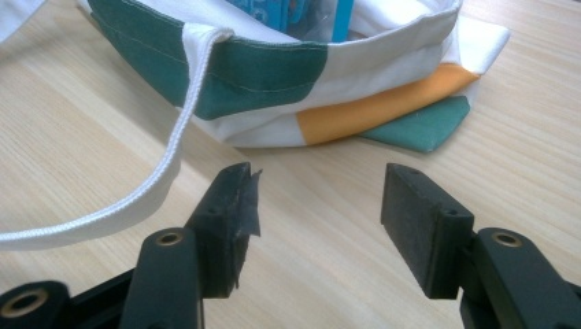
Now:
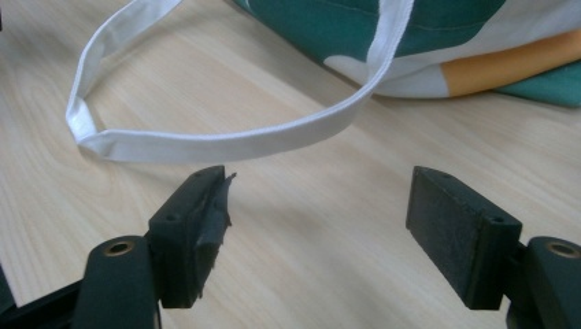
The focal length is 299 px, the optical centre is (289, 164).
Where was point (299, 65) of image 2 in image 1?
[161, 105]
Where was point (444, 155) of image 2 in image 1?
[296, 213]
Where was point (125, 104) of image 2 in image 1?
out of view
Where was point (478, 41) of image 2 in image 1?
[317, 97]
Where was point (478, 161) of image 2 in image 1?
[329, 218]
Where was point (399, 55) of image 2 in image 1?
[239, 111]
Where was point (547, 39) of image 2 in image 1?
[393, 88]
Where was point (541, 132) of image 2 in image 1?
hidden
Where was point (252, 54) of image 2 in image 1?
[110, 91]
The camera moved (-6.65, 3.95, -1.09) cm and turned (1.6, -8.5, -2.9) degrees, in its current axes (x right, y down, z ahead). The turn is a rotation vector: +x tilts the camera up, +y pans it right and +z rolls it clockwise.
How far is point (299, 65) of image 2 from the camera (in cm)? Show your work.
Match in image 1: (161, 105)
Lens distortion: small
Corrected for the turn = (161, 105) rotated by (-1.6, 8.5, 2.9) degrees = (214, 111)
Shift in x = 214 − 299 = -85 px
Pixels from centre = 214 − 289 = -75 px
Depth = (focal length × move right − pixels from centre × move ahead) / shift = (299 × (-6.65) − (-75) × (-1.09)) / (-85) = (-1988.35 − 81.75) / (-85) = -2070.1 / (-85) = 24.4 cm
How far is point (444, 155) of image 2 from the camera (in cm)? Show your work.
Match in image 1: (296, 213)
Lens distortion: small
Corrected for the turn = (296, 213) rotated by (-1.6, 8.5, 2.9) degrees = (338, 224)
Shift in x = 338 − 444 = -106 px
Pixels from centre = 338 − 289 = 49 px
Depth = (focal length × move right − pixels from centre × move ahead) / shift = (299 × (-6.65) − 49 × (-1.09)) / (-106) = (-1988.35 − (-53.41)) / (-106) = -1934.94 / (-106) = 18.3 cm
